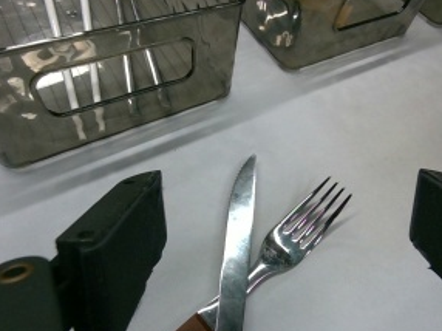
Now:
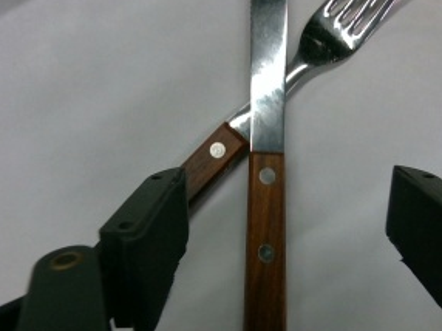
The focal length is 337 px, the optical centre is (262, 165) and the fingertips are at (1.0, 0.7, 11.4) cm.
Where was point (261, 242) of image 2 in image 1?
out of view
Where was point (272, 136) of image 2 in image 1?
[233, 328]
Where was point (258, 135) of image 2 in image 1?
[222, 326]
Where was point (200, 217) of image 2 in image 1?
out of view
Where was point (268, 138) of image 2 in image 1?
[230, 330]
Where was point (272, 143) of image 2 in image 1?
out of view
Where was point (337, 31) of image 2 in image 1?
[288, 244]
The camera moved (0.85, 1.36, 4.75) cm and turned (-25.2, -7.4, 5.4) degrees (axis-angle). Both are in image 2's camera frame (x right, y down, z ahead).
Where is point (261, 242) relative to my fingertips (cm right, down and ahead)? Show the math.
Same point in image 1: out of view, so can't triangulate
Estimated depth ~ 12.3 cm
Right of the camera = (x - centre x) * depth / focal length = (261 - 262) * 12.3 / 337 = 0.0 cm
Down from the camera = (y - centre y) * depth / focal length = (242 - 165) * 12.3 / 337 = 2.8 cm
From the fingertips = (right, down, depth) - fingertips = (0.0, 2.8, 12.3) - (1.0, 0.7, 11.4) = (-1.0, 2.1, 0.9) cm
Is that point where the fingertips would close? no
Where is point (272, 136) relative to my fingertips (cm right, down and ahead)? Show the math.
Same point in image 1: (233, 328)
Lens distortion: small
Without the rotation = (233, 328) rotated by (25.2, 7.4, -5.4) degrees = (285, 168)
Parallax in y = 168 - 136 = 32 px
Pixels from centre = 168 - 165 = 3 px
Depth = (focal length * move down - pixels from centre * move ahead) / parallax = (337 * 1.36 - 3 * 4.75) / 32 = (458.32 - 14.25) / 32 = 444.07 / 32 = 13.9 cm
Right of the camera = (x - centre x) * depth / focal length = (272 - 262) * 13.9 / 337 = 0.4 cm
Down from the camera = (y - centre y) * depth / focal length = (136 - 165) * 13.9 / 337 = -1.2 cm
From the fingertips = (right, down, depth) - fingertips = (0.4, -1.2, 13.9) - (1.0, 0.7, 11.4) = (-0.6, -1.9, 2.5) cm
Is that point where the fingertips would close? no
